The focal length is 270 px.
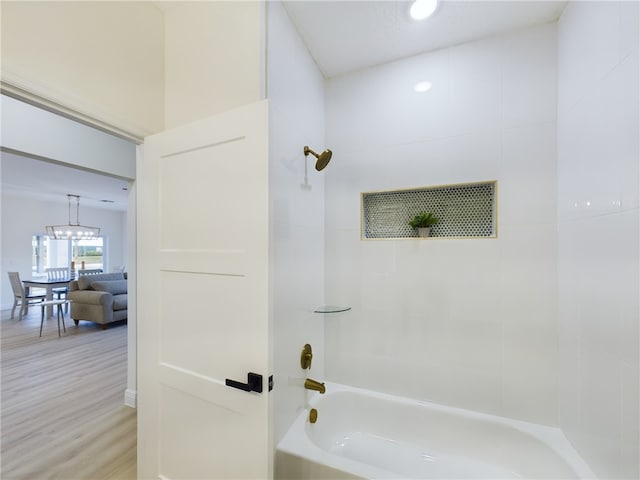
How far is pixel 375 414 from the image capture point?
1.75m

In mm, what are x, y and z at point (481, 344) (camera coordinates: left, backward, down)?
(-931, -1559, 602)

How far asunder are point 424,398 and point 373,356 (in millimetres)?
382

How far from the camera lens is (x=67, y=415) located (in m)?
2.26

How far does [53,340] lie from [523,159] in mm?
6060

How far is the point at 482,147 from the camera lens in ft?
5.11

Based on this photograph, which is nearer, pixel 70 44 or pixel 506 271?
pixel 70 44

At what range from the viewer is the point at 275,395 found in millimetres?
1216

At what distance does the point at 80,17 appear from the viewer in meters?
1.15

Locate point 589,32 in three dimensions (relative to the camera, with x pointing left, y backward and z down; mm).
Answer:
(-1155, -1159, -889)

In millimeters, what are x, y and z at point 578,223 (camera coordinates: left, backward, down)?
(-1183, -1237, -75)

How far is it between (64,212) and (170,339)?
8.36 meters

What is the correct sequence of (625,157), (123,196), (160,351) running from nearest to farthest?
(625,157)
(160,351)
(123,196)

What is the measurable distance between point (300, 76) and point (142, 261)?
1375 millimetres

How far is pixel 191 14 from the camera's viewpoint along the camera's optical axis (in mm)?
1463

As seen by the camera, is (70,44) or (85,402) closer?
(70,44)

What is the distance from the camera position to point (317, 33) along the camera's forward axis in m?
1.57

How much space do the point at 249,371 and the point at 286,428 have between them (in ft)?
1.70

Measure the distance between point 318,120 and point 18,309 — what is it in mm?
8141

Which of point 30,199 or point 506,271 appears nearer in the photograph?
point 506,271

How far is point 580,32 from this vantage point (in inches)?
48.3

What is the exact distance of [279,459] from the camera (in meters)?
1.26

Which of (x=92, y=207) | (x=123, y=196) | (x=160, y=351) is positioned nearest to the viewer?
(x=160, y=351)
